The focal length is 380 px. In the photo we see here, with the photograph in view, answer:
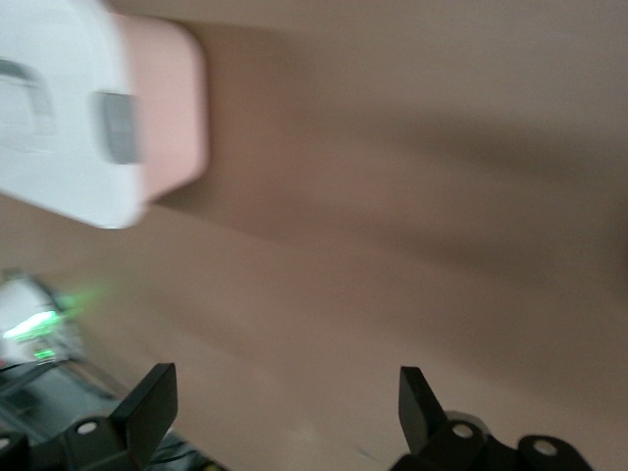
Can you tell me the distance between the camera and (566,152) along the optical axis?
33.9 cm

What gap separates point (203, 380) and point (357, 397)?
331mm

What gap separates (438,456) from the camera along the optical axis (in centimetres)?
9.4

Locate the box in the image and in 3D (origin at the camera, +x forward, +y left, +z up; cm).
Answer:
(87, 118), at (36.1, 21.9, 11.4)

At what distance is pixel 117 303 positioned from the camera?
2.548ft

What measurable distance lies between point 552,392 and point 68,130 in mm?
593

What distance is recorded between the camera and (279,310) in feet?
1.885

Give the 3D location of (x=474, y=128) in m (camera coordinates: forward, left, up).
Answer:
(0.366, -0.153, 0.106)

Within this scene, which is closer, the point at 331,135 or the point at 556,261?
the point at 556,261

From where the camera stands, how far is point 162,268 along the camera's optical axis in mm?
664

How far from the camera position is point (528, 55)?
326 millimetres

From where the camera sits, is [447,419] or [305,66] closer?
[447,419]

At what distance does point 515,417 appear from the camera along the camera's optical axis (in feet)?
1.505

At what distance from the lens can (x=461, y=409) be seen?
1.608ft

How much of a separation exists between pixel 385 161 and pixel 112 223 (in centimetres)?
30.3

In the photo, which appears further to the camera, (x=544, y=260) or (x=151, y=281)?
(x=151, y=281)

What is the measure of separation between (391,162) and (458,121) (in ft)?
0.263

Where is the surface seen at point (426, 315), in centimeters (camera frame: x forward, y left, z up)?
(46.5, -13.5, -9.6)
